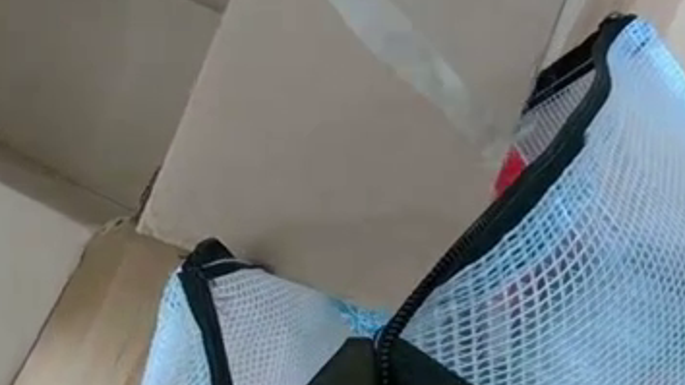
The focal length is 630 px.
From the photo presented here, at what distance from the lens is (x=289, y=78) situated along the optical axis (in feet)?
0.762

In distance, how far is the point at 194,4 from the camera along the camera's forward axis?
1.235ft

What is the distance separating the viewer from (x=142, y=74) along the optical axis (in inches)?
14.76

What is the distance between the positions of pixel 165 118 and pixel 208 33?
5.5cm

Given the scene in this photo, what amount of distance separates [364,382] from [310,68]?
0.541 ft

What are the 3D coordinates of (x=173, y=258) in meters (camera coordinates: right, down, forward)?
(-0.098, 0.038, 0.356)

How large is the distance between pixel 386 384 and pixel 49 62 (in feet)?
1.206

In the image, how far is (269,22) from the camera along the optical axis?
0.778 feet

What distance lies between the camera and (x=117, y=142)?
0.372 metres

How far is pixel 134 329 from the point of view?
35.1cm

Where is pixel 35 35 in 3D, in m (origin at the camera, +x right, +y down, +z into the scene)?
(-0.189, -0.096, 0.390)

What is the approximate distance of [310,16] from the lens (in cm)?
23.5

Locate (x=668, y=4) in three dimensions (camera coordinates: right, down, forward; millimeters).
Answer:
(169, -96, 340)

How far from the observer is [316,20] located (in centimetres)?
23.5

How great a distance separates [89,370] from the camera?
350mm
